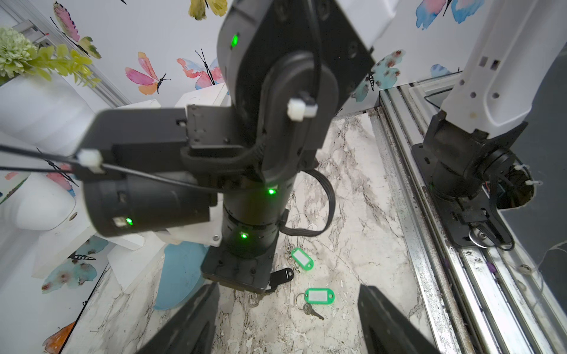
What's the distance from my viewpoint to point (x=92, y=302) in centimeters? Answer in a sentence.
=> From where the picture was taken, point (x=92, y=302) is about 45.2 cm away.
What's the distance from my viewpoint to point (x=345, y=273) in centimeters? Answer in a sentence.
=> From where the picture was taken, point (x=345, y=273) is about 32.6 cm away.
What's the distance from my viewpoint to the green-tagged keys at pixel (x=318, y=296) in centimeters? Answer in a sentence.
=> From where the picture was taken, the green-tagged keys at pixel (x=318, y=296) is about 31.8 cm away.
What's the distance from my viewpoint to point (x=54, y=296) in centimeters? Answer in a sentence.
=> From where the picture was taken, point (x=54, y=296) is about 43.6 cm away.
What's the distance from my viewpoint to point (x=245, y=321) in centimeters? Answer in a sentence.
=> From where the picture was taken, point (x=245, y=321) is about 33.1 cm away.
